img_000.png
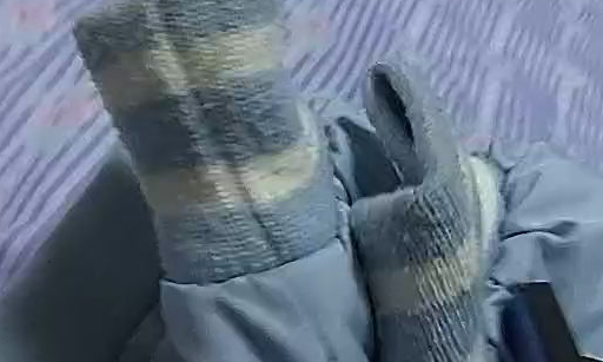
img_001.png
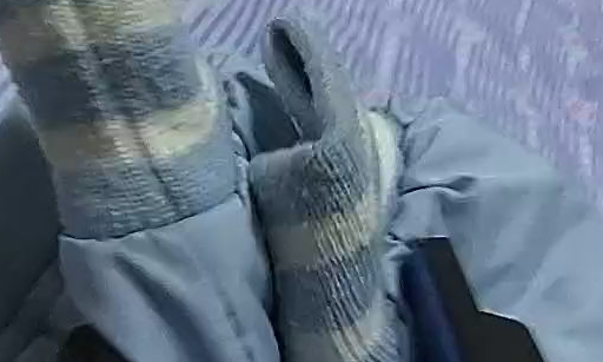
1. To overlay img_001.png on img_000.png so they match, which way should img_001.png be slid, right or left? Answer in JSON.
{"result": "right"}
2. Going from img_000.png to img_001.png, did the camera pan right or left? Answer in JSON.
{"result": "right"}
